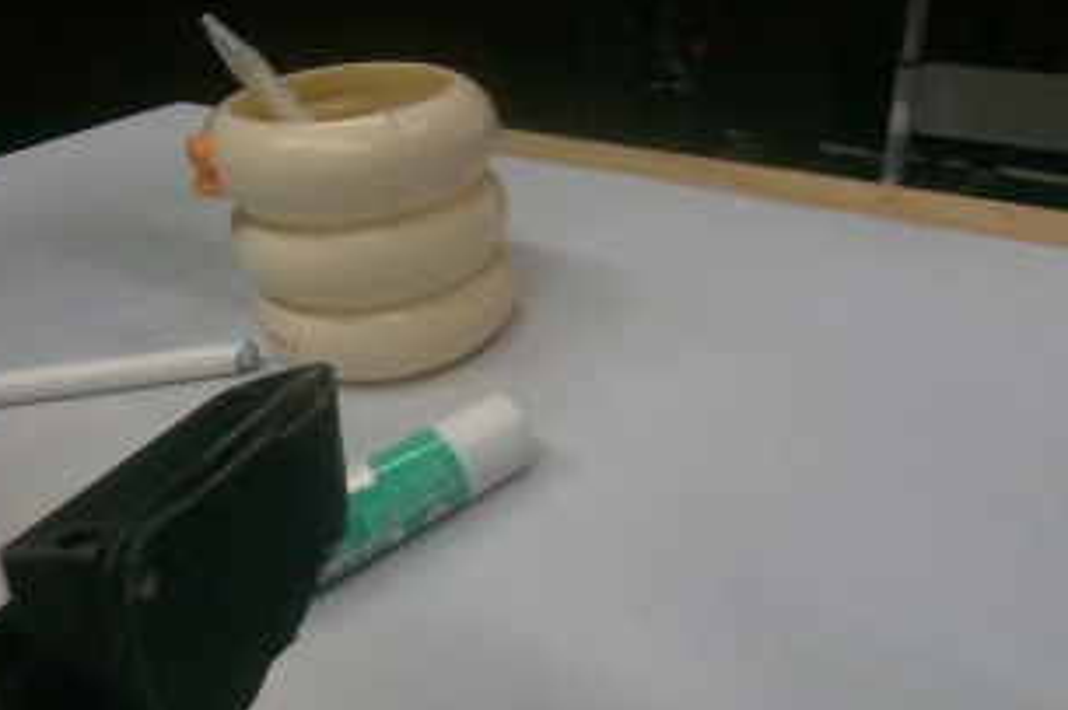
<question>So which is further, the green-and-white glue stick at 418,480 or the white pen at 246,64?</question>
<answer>I think the white pen.</answer>
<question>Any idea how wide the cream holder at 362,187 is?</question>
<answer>My estimate is 9.6 cm.</answer>
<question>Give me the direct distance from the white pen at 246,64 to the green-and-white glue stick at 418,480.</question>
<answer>Looks like 16.8 cm.</answer>
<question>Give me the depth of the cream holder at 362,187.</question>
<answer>Roughly 24.3 cm.</answer>
